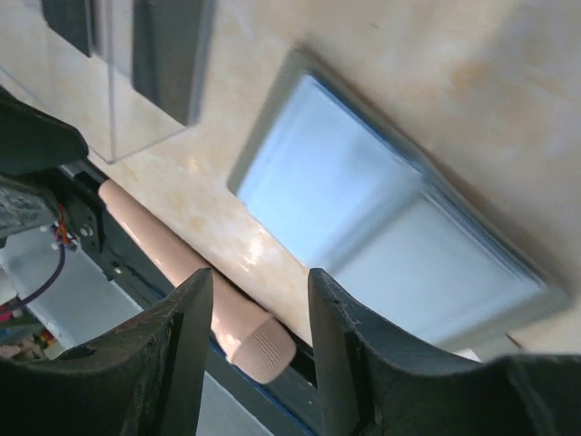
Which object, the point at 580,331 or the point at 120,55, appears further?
the point at 120,55

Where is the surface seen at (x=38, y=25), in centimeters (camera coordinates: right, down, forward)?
(-20.3, -15.4, 30.3)

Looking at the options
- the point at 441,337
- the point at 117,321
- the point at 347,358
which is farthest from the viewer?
the point at 117,321

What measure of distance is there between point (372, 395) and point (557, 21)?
131 mm

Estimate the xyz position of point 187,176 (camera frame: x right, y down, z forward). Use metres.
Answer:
(-0.074, -0.030, 0.279)

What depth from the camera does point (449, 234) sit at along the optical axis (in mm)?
168

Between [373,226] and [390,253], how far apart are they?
15 mm

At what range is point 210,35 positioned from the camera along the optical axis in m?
0.208

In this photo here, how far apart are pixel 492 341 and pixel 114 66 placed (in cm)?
28.5

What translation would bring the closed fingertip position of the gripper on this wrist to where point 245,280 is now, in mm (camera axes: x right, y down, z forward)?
(-23, 26, 149)

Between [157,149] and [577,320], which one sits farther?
[157,149]

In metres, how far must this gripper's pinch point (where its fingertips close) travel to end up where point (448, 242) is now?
0.082

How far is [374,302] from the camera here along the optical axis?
0.694ft

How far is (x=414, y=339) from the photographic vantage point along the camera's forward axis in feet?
0.279

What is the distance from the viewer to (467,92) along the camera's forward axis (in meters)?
0.150

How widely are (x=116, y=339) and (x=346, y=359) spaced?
0.048 m

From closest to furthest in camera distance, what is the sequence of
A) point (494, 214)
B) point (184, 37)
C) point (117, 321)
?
point (494, 214) < point (184, 37) < point (117, 321)

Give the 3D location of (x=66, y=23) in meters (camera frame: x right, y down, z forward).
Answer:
(-0.164, -0.142, 0.277)

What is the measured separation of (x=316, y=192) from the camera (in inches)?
7.93

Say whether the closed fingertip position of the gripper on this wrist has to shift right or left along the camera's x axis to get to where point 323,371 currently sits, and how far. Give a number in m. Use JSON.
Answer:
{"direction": "right", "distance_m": 0.021}

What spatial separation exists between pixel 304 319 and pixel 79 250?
0.341 m

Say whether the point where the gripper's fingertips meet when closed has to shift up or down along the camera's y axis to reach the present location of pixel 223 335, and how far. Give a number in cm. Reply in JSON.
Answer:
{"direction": "down", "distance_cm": 6.6}

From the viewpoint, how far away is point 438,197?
16.5 cm

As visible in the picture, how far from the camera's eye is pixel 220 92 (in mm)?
223

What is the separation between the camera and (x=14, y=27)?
326 millimetres

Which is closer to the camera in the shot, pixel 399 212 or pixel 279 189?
pixel 399 212

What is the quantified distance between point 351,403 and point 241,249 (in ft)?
0.692
